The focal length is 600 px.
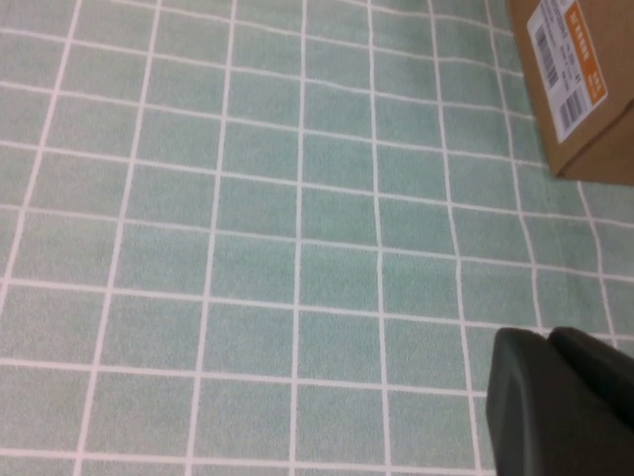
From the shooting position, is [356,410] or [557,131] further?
[557,131]

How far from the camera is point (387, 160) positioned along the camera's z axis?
1.223 feet

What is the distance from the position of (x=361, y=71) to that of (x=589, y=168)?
0.524 feet

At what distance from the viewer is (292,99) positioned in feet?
1.239

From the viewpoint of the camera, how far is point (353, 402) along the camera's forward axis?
30.1 cm

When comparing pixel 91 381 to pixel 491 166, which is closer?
pixel 91 381

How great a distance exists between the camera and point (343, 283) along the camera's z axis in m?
0.328

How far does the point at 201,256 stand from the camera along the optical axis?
318mm

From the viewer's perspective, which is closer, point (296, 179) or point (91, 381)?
point (91, 381)

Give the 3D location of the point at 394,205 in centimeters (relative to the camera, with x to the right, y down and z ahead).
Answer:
(4.9, -2.5, 35.9)

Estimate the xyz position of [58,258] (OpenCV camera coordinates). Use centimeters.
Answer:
(-12.7, 0.6, 30.1)

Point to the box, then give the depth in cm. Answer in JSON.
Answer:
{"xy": [580, 83], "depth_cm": 36.7}

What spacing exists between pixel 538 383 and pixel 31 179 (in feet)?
0.965

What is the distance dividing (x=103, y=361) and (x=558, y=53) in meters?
0.330

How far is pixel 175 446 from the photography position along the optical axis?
0.275m

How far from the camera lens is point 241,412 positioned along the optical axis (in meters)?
0.288

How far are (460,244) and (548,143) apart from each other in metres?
0.104

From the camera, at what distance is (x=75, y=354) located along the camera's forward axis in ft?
0.929
